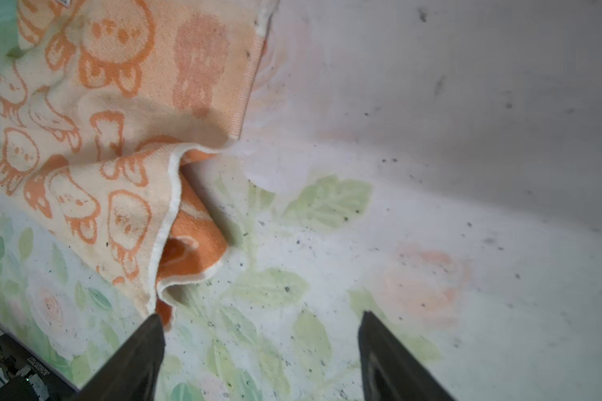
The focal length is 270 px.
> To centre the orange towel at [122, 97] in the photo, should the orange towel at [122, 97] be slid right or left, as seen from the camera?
right
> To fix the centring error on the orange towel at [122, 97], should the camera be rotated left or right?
left
